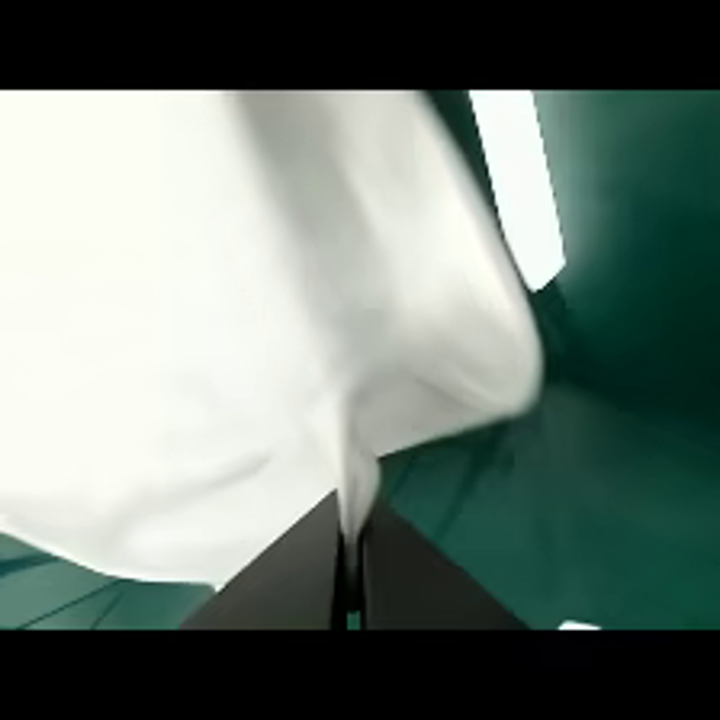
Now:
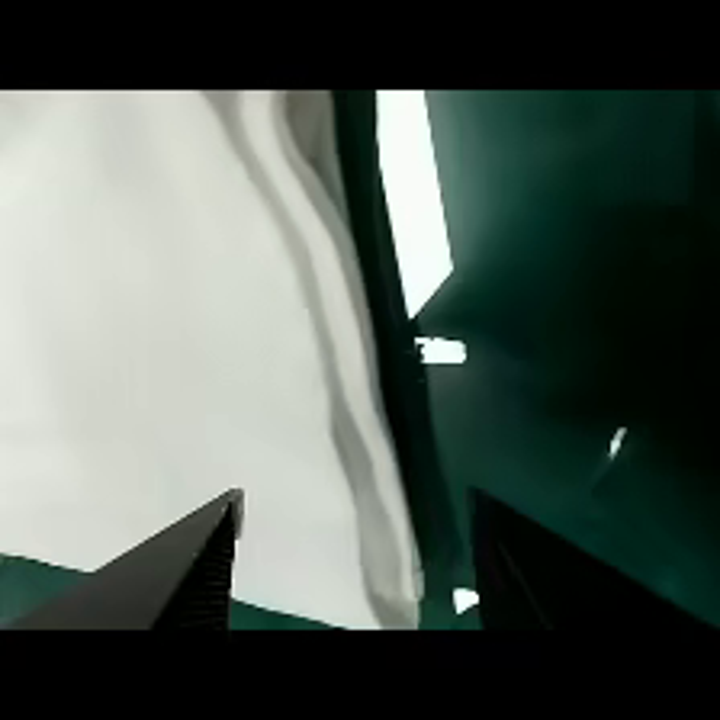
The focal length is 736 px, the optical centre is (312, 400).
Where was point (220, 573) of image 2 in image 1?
on the gripper
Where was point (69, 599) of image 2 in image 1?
on the gripper
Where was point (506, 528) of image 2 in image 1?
on the gripper
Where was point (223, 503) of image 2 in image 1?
on the gripper
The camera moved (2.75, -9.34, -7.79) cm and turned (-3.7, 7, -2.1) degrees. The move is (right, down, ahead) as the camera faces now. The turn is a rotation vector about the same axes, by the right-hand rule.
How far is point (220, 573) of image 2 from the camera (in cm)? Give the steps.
Match in image 1: it moves with the camera, so can't triangulate
Depth ≈ 14.9 cm
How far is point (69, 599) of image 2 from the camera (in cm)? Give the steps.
Match in image 1: it moves with the camera, so can't triangulate
Depth ≈ 11.4 cm
